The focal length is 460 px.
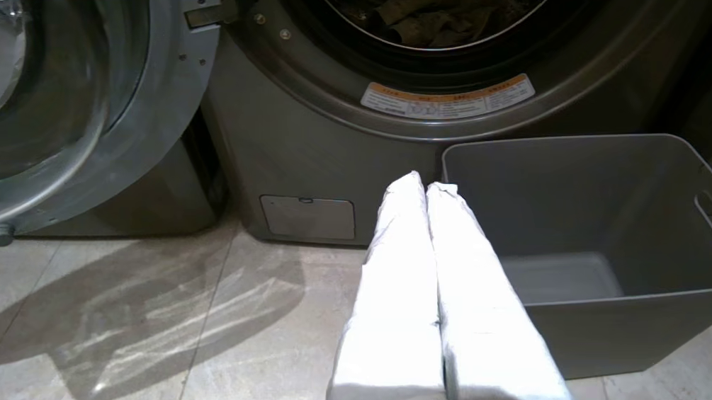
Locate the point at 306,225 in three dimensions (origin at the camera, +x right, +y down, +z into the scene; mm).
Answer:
(-87, 46, 834)

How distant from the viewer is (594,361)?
641 mm

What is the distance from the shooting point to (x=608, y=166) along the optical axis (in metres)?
0.684

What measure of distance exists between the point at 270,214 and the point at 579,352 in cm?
53.4

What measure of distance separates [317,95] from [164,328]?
1.570 ft

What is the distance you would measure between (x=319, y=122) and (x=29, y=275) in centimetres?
64.4

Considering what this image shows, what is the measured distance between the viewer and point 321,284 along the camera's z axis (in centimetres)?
84.1

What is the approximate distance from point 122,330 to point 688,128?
3.102 ft

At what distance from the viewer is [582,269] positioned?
83.6cm

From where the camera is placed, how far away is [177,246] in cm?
90.5

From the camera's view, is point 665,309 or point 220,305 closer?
point 665,309

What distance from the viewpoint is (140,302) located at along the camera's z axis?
832 millimetres

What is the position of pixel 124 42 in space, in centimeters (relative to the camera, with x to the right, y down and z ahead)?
(-22.9, -15.6, 47.7)

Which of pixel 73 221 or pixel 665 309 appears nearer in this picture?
pixel 665 309

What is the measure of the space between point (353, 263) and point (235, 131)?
33.2 cm

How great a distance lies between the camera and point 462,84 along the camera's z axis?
2.121ft

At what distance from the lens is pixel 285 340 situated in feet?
2.535

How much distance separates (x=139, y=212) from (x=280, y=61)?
1.387 ft

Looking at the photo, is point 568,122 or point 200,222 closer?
point 568,122

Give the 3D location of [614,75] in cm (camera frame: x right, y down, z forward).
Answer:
(33.6, -16.2, 58.8)

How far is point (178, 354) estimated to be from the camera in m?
0.765
